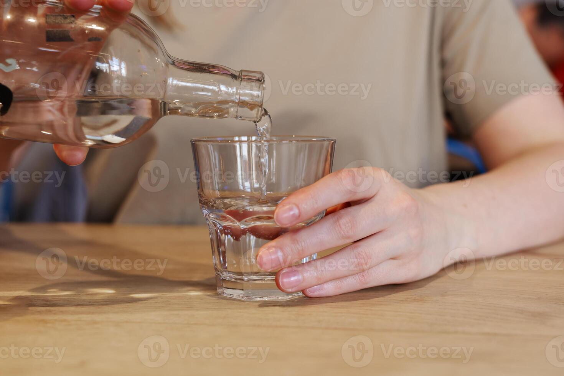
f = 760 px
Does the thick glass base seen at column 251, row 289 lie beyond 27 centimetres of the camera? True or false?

True

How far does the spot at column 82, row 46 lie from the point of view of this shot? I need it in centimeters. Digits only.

46.7

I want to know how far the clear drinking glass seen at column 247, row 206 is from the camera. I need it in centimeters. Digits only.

45.1

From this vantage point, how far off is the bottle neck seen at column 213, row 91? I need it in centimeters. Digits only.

47.7

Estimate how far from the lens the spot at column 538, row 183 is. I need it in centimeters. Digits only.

60.8

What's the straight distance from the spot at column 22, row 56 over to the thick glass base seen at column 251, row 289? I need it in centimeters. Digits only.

19.8

